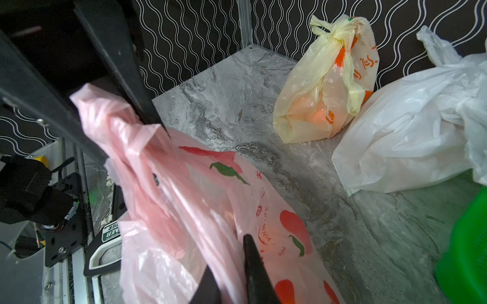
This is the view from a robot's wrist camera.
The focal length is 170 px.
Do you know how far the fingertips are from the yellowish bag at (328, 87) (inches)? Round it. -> 13
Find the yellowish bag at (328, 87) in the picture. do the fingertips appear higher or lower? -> lower
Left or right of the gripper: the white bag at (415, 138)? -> right
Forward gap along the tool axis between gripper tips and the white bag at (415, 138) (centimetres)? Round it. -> 15
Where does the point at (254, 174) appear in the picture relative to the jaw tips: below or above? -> above
